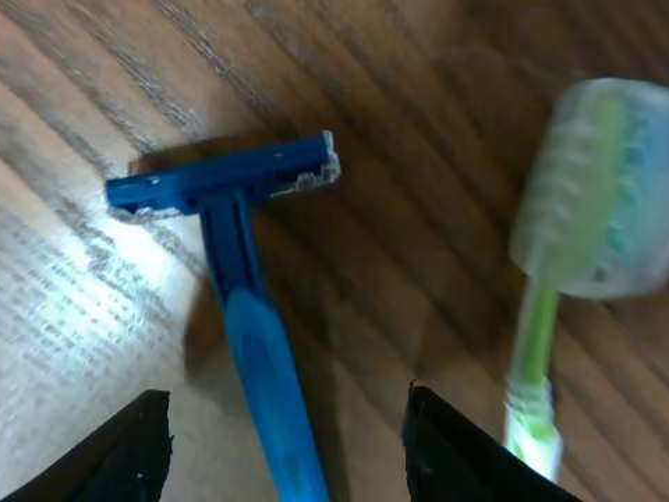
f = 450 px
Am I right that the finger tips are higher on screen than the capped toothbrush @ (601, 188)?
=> no
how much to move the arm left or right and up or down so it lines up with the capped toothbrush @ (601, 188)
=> 5.5cm to the right / 4.9cm up
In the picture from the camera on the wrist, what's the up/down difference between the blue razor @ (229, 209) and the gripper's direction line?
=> 4.3cm up
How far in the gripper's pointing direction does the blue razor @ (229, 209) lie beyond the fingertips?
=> 0.6cm
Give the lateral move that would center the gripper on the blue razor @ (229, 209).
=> 0.8cm to the left
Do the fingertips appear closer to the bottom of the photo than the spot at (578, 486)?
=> no
